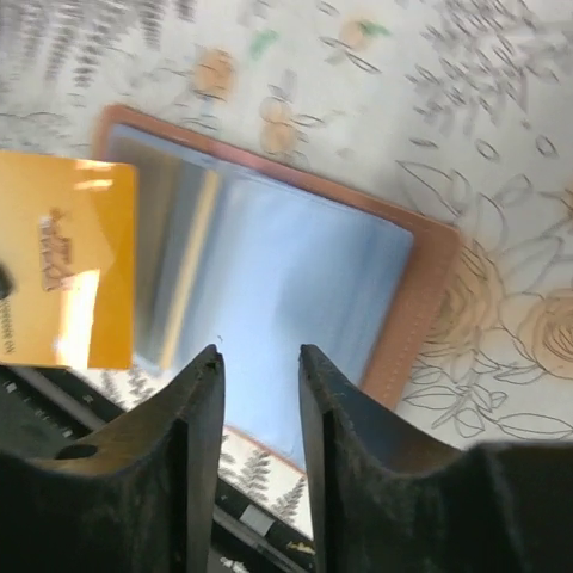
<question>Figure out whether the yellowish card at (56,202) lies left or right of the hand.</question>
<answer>Left.</answer>
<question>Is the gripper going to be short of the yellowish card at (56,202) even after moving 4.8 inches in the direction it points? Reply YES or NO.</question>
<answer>NO.</answer>
